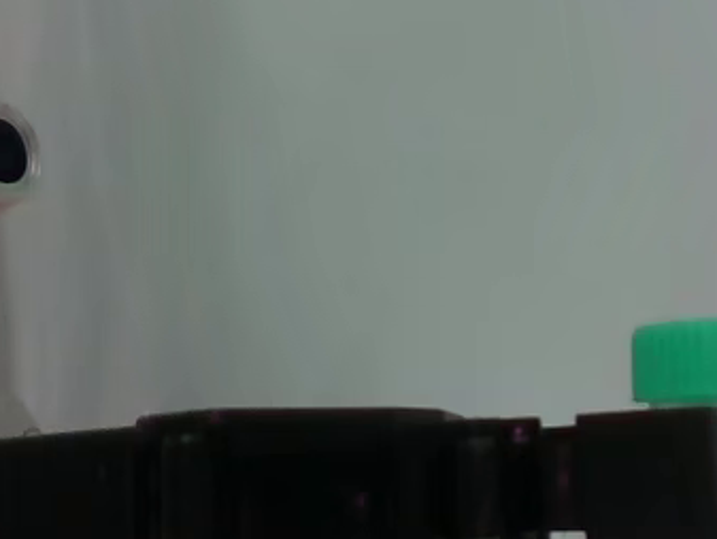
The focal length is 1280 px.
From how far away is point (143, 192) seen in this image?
988 millimetres

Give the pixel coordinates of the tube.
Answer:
[707,363]

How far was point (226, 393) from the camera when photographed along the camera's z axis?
0.95m

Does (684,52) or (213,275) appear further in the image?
(213,275)

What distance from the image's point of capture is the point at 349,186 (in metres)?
0.87

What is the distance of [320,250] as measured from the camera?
887 millimetres

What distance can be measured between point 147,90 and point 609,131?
0.40m

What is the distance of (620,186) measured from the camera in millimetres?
727

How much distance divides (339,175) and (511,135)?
14.3cm

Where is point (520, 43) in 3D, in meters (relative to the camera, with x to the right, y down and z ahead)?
(0.097, -0.136, 0.769)

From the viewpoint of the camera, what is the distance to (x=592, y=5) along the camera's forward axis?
727mm

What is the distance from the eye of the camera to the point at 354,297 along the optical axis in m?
0.87

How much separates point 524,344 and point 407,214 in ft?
0.39

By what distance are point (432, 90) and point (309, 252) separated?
0.15 metres

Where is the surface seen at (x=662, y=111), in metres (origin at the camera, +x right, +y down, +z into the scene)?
(0.167, -0.087, 0.700)

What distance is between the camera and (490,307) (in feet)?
2.62
